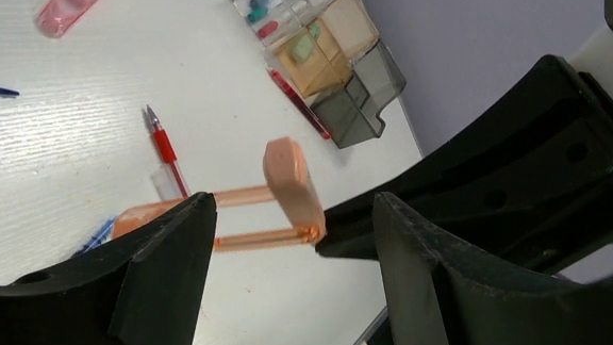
Left or right: which way must the jaws travel to line up with the red pen seen at column 277, row 78? -> left
Depth estimate for the red pen seen at column 277, row 78, please. (Unit: inches) Leave out the unit. -> 19.8
The gripper tips — how far from the blue pen seen at column 0, row 92? (Unit: inches) Leave out the unit. -> 9.9
